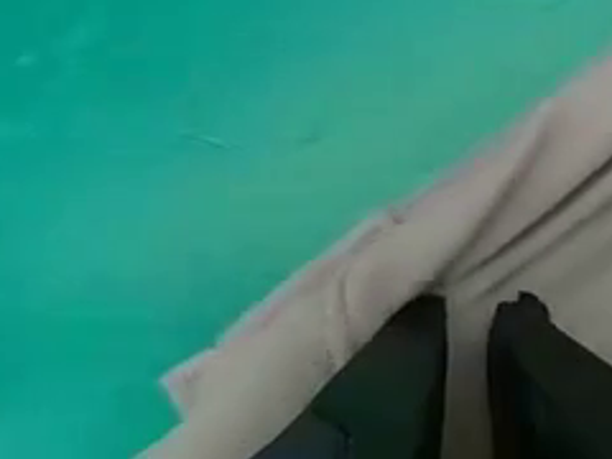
the point at (434, 340) or the point at (297, 432) nearer camera ... the point at (297, 432)
the point at (592, 442) depth value ... 67 millimeters
viewer distance to the point at (511, 312) ... 101 millimeters
the point at (501, 450) camera distance ... 93 millimeters
the point at (332, 437) distance to camera ... 69 millimeters
